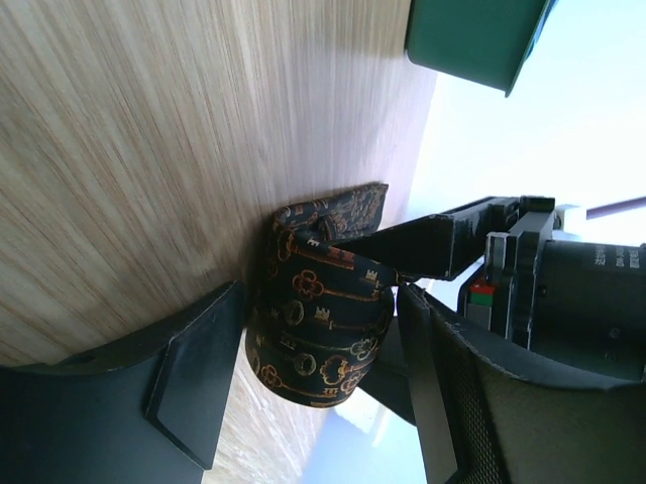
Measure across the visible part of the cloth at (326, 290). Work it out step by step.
Real span ≈ 4.7 cm
Edges: (265, 276), (392, 306)
Span in the image = √((392 - 265)² + (306 - 276)²) = 130 px
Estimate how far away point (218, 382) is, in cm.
11.6
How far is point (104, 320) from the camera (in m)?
0.09
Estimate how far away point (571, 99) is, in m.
0.56
